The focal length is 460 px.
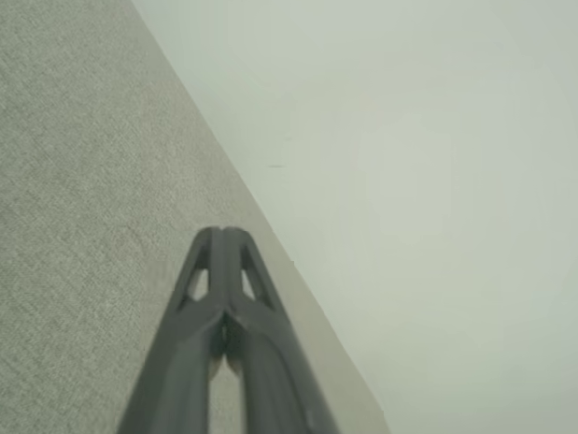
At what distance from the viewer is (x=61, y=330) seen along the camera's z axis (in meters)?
0.173

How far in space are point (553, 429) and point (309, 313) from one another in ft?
2.857

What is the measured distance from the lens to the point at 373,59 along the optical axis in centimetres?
59.8

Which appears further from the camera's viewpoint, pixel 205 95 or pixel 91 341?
pixel 205 95

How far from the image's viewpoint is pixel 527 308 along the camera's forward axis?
2.858 feet

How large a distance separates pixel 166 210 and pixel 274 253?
0.218 metres

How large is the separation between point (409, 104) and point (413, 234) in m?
0.223

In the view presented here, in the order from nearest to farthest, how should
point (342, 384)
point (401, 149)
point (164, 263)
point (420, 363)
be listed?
1. point (164, 263)
2. point (342, 384)
3. point (401, 149)
4. point (420, 363)

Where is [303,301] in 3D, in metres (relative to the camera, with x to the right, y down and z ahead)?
(0.014, 0.094, 0.519)

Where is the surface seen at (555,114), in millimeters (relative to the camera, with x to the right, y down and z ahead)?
(349, -137, 658)

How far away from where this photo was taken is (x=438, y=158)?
2.255 ft

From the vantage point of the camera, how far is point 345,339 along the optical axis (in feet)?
2.999

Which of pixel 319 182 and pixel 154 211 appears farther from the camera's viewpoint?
pixel 319 182

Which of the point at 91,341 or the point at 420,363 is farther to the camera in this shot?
the point at 420,363

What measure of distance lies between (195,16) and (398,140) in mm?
326

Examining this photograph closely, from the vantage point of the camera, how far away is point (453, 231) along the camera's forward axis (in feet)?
2.512

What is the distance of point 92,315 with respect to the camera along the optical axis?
0.192 m

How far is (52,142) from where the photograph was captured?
7.87 inches

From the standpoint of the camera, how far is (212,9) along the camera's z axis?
0.547 meters

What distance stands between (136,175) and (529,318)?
0.835 meters

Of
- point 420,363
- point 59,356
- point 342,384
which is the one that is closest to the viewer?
point 59,356

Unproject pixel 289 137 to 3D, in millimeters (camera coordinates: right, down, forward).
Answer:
(0, -115, 656)

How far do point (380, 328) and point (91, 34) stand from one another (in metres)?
0.764
